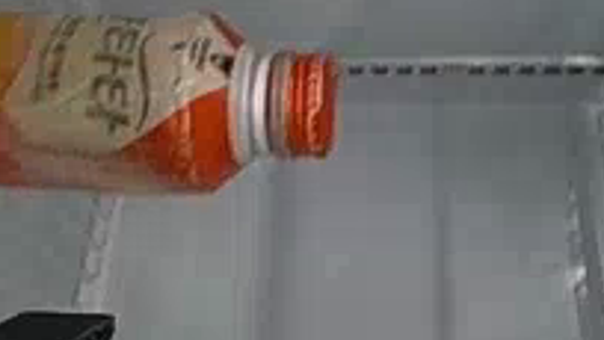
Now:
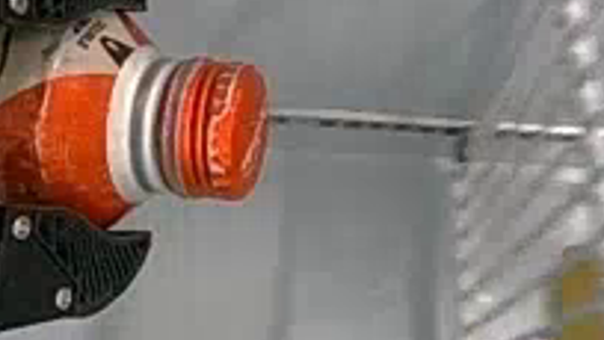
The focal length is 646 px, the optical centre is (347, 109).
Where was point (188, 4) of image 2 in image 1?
out of view
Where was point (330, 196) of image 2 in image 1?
[479, 143]
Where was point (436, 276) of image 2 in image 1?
[595, 216]
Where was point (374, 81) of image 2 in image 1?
[525, 18]
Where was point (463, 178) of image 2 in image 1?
out of view
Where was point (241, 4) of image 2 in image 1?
out of view
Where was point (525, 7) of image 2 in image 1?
out of view
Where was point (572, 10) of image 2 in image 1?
out of view
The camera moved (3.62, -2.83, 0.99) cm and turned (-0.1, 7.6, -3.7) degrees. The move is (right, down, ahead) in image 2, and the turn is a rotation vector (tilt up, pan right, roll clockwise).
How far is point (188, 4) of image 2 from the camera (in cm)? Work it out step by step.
Same point in image 1: out of view, so can't triangulate
Depth by eye ≈ 27.8 cm
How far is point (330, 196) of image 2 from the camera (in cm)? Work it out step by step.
Same point in image 1: (479, 143)
Lens distortion: small
Without the rotation = (479, 143) rotated by (0.1, -7.6, 3.7) degrees = (389, 147)
Shift in x = 389 - 330 = 59 px
Pixels from centre = 389 - 347 = 42 px
Depth = (focal length × move right - pixels from centre × move ahead) / shift = (646 × 3.62 - 42 × 0.99) / 59 = (2338.52 - 41.58) / 59 = 2296.94 / 59 = 38.9 cm
